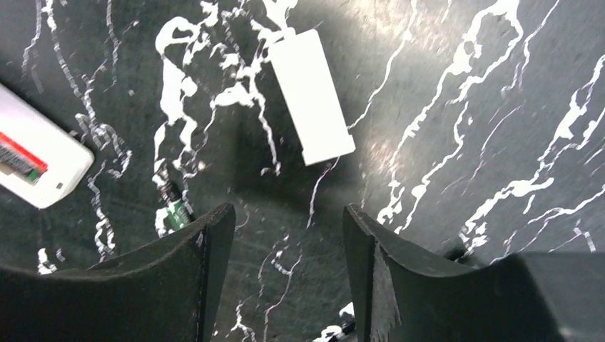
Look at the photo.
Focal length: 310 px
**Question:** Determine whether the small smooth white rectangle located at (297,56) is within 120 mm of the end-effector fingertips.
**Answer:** yes

